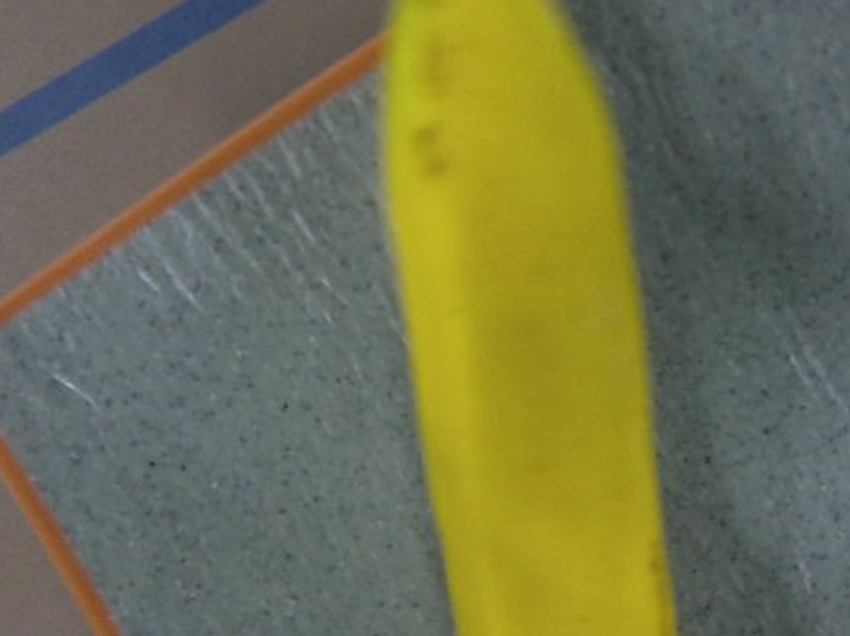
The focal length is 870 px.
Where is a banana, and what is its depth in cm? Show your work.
Position in the image: (504, 169)
Edges: (420, 425), (648, 389)
Size in pixels = √((648 - 420)² + (425 - 389)²) = 231 px
Physical size ≈ 3.8 cm
Distance = focal length · physical size / size in pixels = 870 · 3.8 / 231 = 14.3 cm
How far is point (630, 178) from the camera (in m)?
0.158
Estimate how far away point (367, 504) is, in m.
0.169
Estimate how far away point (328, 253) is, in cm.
15.9
